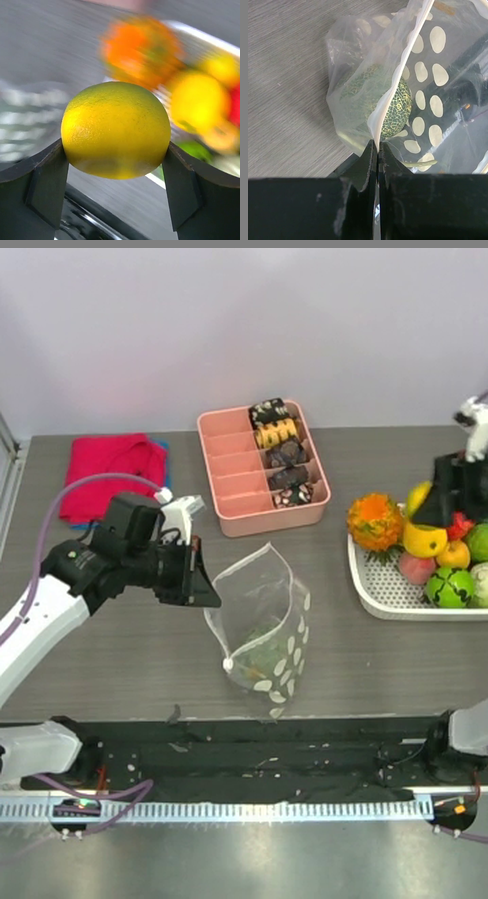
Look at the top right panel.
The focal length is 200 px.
[request] i need the depth for the netted green fruit at (395, 105)
[reply] 16.0 cm
[request] How far into the scene is pixel (394, 10), counting from the camera?
[reply] 37.0 cm
[request] Estimate the distance between the camera and pixel (303, 91).
[reply] 31.2 cm
[request] depth of pixel (358, 179)
[reply] 7.8 cm
[request] Find the depth of pixel (289, 195).
[reply] 3.3 cm
[request] What's the depth of pixel (271, 151) in this frame?
[reply] 30.4 cm
[request] Calculate the distance from pixel (269, 71) to the netted green fruit at (395, 105).
[reply] 20.9 cm
[request] Find the distance between pixel (282, 128) and the camera.
[reply] 30.6 cm
